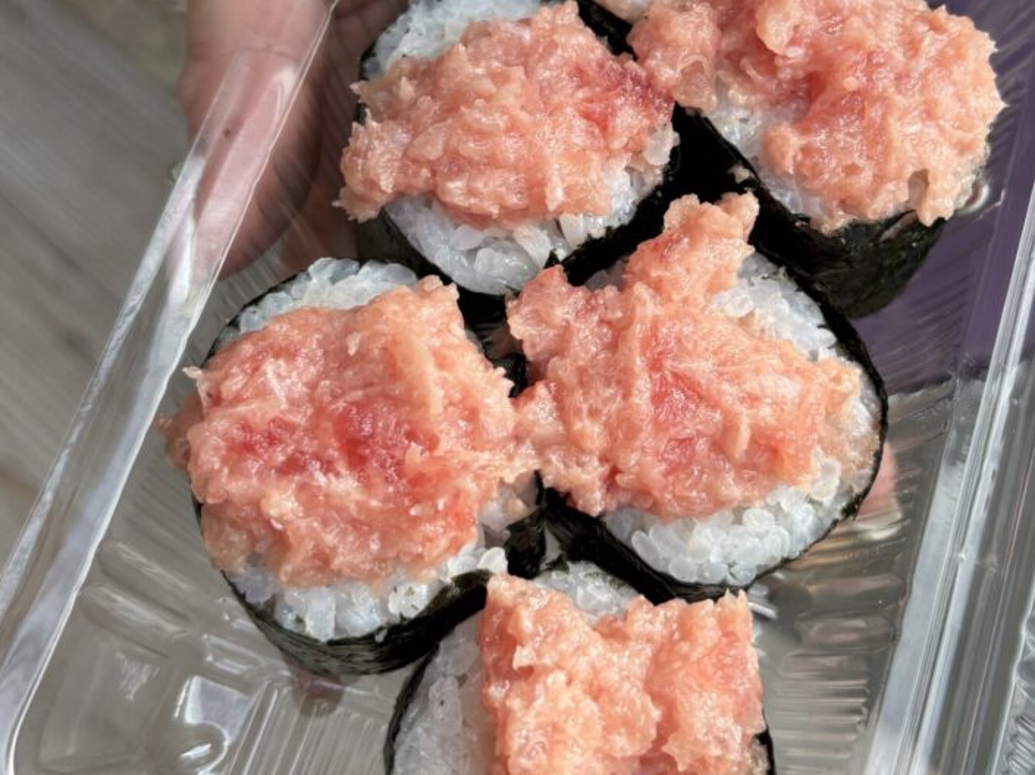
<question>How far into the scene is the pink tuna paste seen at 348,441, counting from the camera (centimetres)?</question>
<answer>28.0 cm</answer>
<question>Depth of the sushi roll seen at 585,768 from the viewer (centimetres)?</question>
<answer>26.9 cm</answer>
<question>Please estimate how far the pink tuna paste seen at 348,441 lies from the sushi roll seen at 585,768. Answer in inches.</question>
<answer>2.0 in</answer>
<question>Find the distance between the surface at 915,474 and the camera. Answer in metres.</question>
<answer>0.309 m</answer>
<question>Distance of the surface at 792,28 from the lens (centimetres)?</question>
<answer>30.9 cm</answer>
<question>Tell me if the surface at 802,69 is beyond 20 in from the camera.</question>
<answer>no</answer>
